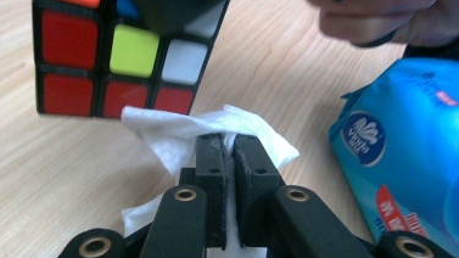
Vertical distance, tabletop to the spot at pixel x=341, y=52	0.0cm
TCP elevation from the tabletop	5.6cm
